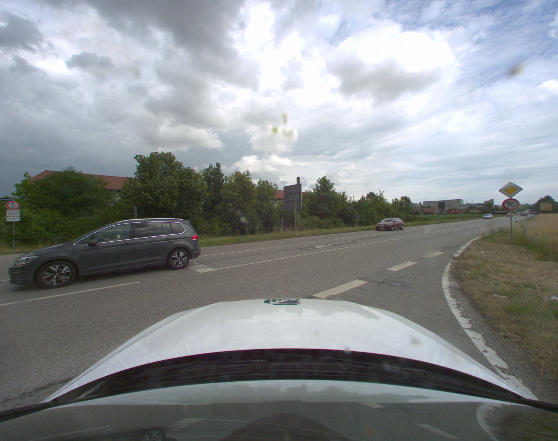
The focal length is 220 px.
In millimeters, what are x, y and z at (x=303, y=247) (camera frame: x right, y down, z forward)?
(1298, 1441, 11964)

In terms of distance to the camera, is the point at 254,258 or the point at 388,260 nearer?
the point at 388,260

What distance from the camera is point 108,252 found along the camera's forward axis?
5.97 meters

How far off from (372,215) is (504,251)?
34.9 m

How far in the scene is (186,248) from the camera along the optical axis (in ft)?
23.7

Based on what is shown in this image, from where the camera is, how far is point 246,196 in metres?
26.6

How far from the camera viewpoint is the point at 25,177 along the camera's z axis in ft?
73.9

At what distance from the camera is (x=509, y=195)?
36.1 ft

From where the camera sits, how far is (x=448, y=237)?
15.1 metres

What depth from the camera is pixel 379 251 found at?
31.0 feet

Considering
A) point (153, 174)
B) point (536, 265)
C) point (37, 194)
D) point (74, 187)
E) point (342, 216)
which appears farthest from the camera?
point (342, 216)

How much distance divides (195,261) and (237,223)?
1647 centimetres

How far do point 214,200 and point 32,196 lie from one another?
16665mm

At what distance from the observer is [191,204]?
21.4m

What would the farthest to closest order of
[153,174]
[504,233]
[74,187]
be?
[74,187] > [153,174] > [504,233]

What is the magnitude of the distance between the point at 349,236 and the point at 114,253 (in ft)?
53.3

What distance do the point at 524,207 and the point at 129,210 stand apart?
27476 millimetres

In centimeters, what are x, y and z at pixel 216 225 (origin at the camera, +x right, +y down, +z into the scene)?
(-645, 44, 2251)

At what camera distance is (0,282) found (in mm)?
6103

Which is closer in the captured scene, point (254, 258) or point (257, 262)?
point (257, 262)

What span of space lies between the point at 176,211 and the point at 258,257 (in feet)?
47.6

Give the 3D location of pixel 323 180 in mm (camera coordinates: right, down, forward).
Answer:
(7161, -6439, 35180)

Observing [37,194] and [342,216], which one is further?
[342,216]
